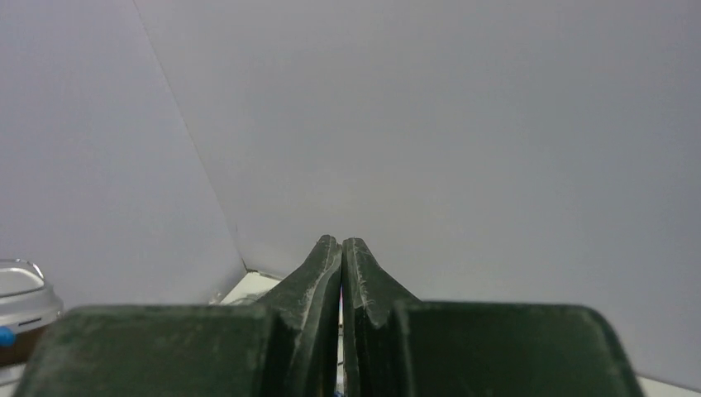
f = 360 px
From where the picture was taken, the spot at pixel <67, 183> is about 67.8 centimetres away.
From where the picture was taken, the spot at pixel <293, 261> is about 100.3 centimetres away.
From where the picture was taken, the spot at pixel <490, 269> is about 70.5 centimetres away.
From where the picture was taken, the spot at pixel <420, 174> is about 65.5 centimetres away.
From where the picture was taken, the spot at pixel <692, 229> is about 50.2 centimetres away.
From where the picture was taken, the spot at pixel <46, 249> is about 66.1 centimetres away.
